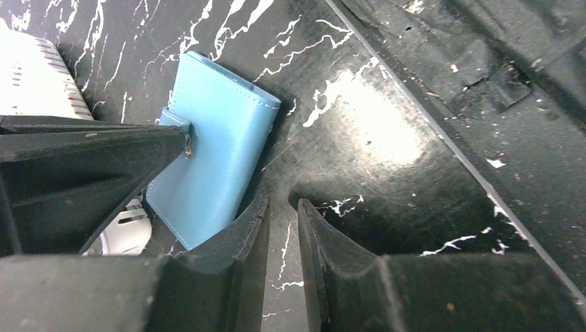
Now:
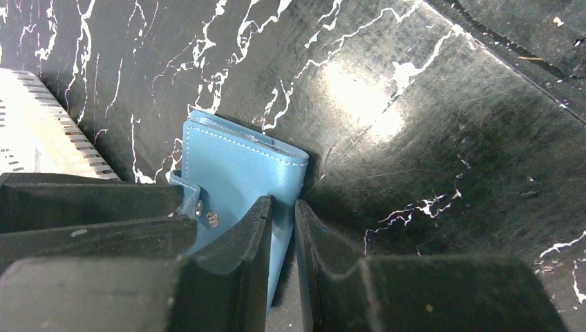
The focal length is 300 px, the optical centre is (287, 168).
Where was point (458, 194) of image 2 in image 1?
[361, 199]
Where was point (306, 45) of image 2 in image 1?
[265, 56]
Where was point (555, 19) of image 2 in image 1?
[452, 66]
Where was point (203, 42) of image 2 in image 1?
[189, 39]
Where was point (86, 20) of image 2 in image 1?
[102, 4]
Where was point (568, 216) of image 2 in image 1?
[436, 229]
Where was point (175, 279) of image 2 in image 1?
on the gripper
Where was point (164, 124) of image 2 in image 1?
[150, 105]
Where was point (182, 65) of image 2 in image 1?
[171, 56]
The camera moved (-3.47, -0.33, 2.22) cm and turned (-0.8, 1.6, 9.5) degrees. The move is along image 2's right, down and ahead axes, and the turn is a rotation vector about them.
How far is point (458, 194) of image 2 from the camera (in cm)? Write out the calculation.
In image 1: (361, 199)
Lens distortion: small
With the camera's turn undone = (361, 199) rotated by (0.8, -1.6, -9.5) degrees = (356, 183)
Parallax in x = 356 - 458 = -102 px
Pixels from centre = 356 - 287 = 69 px
Depth = (focal length × move right - pixels from centre × move ahead) / parallax = (300 × (-3.47) - 69 × 2.22) / (-102) = (-1041 - 153.18) / (-102) = -1194.18 / (-102) = 11.7 cm
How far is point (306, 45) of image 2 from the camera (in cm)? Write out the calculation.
In image 1: (265, 56)
Lens distortion: small
With the camera's turn undone = (265, 56) rotated by (0.8, -1.6, -9.5) degrees = (238, 57)
Parallax in x = 238 - 306 = -68 px
Pixels from centre = 238 - 287 = -49 px
Depth = (focal length × move right - pixels from centre × move ahead) / parallax = (300 × (-3.47) - (-49) × 2.22) / (-68) = (-1041 - (-108.78)) / (-68) = -932.22 / (-68) = 13.7 cm
